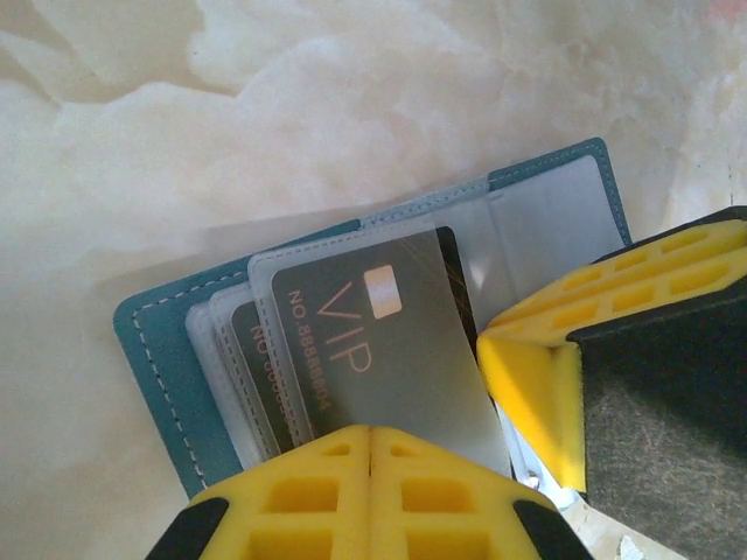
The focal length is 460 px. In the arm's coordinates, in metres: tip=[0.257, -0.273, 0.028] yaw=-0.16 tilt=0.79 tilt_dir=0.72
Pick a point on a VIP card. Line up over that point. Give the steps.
VIP card: at (349, 340)
Going straight down, the gripper lands at: (332, 437)
Error right in the picture: about -0.002 m
Error up in the picture: about 0.023 m
Picture right, in the arm's axes = (cos(yaw), sin(yaw)) = (cos(-0.16), sin(-0.16)) = (0.987, -0.159)
Picture up, in the arm's axes = (-sin(yaw), cos(yaw)) = (0.159, 0.987)
Move = error right * picture right + error up * picture up = -0.002 * (0.987, -0.159) + 0.023 * (0.159, 0.987) = (0.002, 0.023) m
Goal = tip + move = (0.257, -0.273) + (0.002, 0.023) = (0.259, -0.250) m
Length of the move = sqrt(0.002^2 + 0.023^2) = 0.023 m
Lined up already (within 0.02 m)? 0.023 >= 0.02, so no
